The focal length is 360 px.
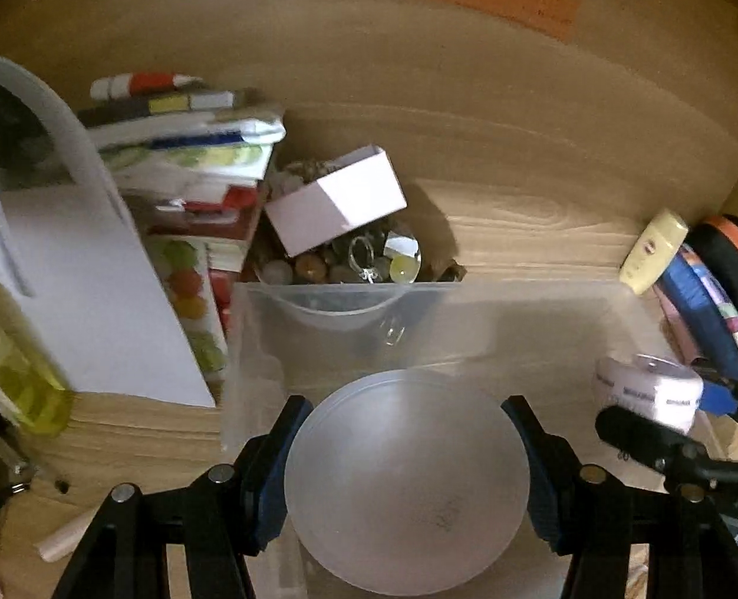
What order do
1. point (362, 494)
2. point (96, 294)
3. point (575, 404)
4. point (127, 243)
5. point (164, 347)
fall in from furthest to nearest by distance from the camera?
point (575, 404)
point (164, 347)
point (96, 294)
point (127, 243)
point (362, 494)

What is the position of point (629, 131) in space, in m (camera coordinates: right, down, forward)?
(0.218, -0.149, 0.228)

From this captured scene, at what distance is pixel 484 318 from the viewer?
210 millimetres

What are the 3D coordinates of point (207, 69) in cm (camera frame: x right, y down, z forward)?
(-10.6, -14.3, 17.8)

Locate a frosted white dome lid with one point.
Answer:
(407,481)

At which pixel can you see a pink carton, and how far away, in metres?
(338, 207), 0.188 metres

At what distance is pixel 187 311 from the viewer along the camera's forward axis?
175 mm

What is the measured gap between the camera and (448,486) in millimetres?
83

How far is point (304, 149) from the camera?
23.1 cm

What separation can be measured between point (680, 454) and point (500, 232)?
0.246 meters

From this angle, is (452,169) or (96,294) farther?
(452,169)

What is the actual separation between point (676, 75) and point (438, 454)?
1.148ft

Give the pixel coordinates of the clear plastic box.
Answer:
(532, 313)

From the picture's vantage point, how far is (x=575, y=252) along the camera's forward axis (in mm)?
329

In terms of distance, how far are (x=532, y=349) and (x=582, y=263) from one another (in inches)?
6.28

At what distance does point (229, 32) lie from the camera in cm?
16.4

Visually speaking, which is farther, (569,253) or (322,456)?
(569,253)

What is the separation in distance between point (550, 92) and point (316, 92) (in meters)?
0.165

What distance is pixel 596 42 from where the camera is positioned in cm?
17.4

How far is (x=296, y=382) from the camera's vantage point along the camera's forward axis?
0.722 feet
